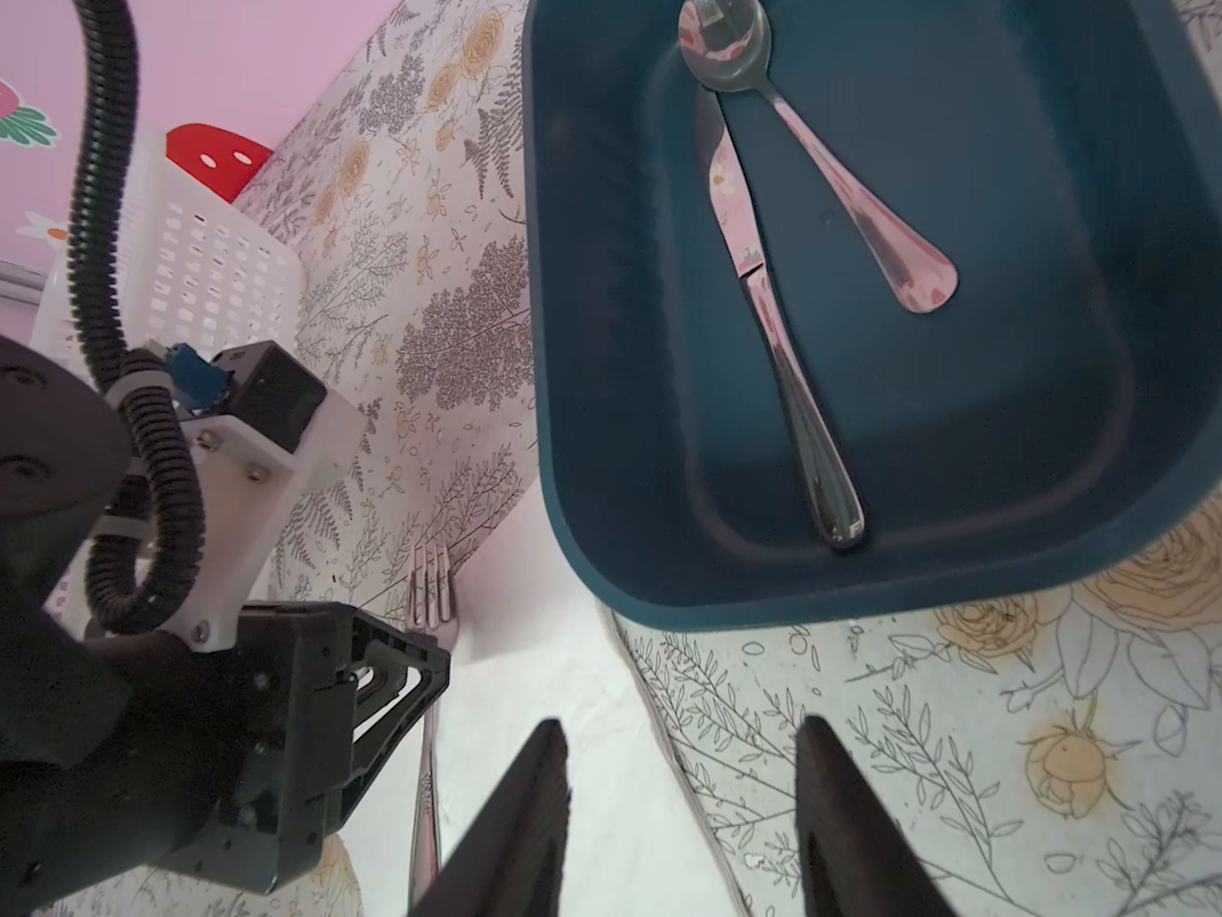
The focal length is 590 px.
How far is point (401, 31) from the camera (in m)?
0.436
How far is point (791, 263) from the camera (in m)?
0.211
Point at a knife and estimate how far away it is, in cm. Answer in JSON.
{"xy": [839, 513], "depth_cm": 18.1}
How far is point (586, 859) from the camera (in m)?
0.216
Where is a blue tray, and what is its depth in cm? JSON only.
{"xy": [1042, 419], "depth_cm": 15.7}
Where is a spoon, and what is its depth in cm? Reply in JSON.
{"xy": [722, 26], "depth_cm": 22.5}
